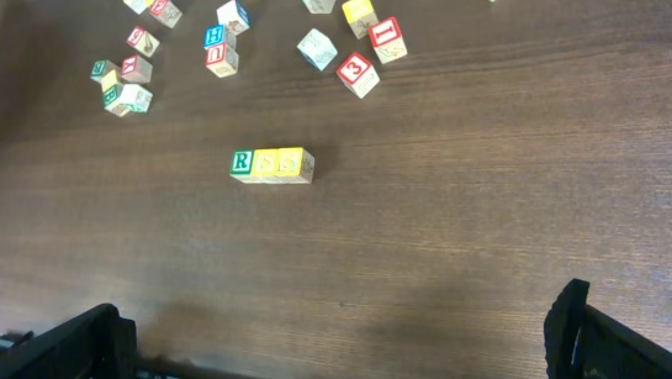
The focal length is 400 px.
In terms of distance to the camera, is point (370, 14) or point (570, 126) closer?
point (570, 126)

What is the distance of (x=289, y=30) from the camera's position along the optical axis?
1.707 feet

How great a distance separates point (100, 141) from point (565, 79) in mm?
626

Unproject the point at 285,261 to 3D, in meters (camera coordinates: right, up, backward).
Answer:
(-0.054, -0.076, -0.426)

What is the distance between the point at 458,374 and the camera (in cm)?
33.7

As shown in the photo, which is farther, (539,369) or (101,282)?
(101,282)

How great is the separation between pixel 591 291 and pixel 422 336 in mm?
137

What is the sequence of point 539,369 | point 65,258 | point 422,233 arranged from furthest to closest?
point 65,258 → point 422,233 → point 539,369

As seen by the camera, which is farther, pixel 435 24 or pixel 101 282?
pixel 101 282

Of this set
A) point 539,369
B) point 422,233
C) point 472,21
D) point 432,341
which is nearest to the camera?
point 539,369

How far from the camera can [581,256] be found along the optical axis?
0.328 meters

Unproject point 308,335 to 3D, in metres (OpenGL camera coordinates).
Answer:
(-0.027, -0.143, -0.394)

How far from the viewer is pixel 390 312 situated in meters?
0.372

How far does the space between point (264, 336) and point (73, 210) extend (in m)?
0.387

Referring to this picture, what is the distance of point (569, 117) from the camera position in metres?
0.361

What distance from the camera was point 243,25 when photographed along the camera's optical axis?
54.2 cm

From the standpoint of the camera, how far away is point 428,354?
1.148ft

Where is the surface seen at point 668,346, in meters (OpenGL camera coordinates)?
(0.235, -0.111, -0.293)

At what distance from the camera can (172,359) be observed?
1.461 ft

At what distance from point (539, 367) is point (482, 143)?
193 mm

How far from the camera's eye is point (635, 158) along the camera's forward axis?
0.333 meters

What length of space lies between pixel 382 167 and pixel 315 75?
0.499 ft

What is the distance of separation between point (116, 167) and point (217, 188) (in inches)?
7.84
